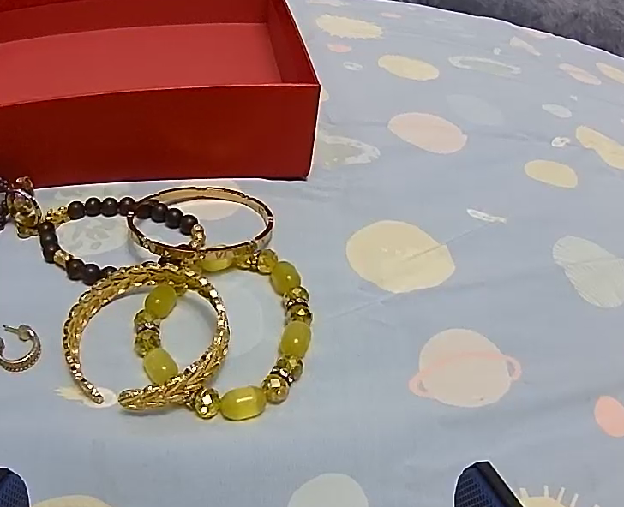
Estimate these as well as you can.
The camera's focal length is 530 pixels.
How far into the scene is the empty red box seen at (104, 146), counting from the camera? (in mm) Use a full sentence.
From where the picture was taken, the empty red box seen at (104, 146) is about 224 mm away.

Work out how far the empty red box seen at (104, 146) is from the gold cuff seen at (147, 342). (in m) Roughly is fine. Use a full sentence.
From the empty red box seen at (104, 146) to the gold cuff seen at (147, 342) it is 0.10 m.

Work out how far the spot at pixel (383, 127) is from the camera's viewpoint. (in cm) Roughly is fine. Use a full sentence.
In this image, the depth of the spot at pixel (383, 127) is roughly 31 cm.

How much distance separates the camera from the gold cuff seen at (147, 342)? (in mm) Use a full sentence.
Looking through the camera, the gold cuff seen at (147, 342) is about 170 mm away.

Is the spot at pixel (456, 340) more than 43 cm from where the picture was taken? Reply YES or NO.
NO

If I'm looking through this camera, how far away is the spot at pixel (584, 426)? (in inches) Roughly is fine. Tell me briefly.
The depth of the spot at pixel (584, 426) is 7 in.

